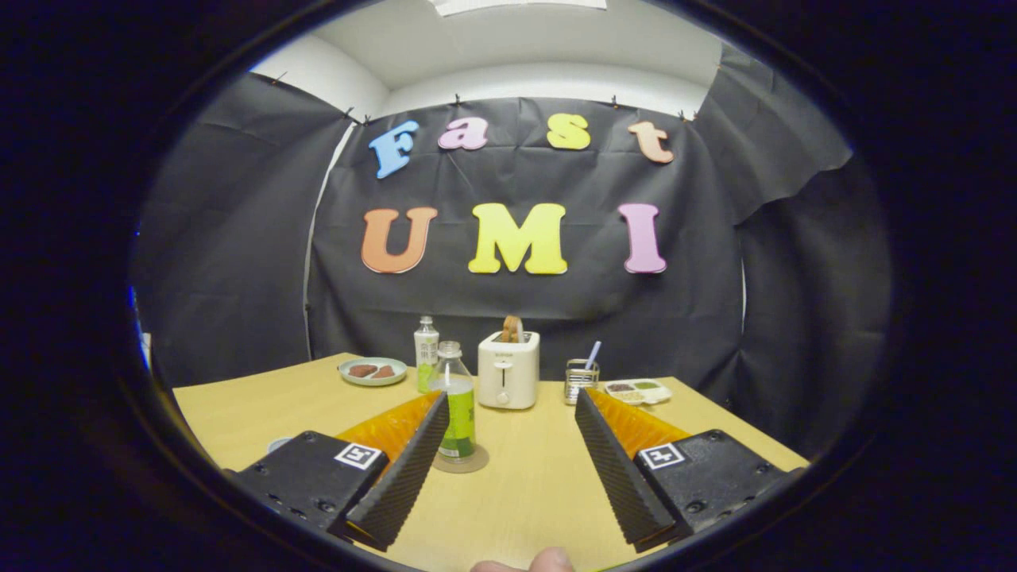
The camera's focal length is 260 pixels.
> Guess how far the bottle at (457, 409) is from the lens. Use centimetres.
Approx. 28 cm.
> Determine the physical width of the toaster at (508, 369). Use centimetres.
Approx. 13 cm.
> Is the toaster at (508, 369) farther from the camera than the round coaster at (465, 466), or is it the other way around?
The toaster.
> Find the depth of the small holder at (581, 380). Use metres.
Approx. 0.55 m.
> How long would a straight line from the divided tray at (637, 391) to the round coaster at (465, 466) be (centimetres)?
Approx. 45 cm.
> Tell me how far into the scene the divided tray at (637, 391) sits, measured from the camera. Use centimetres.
Approx. 53 cm.
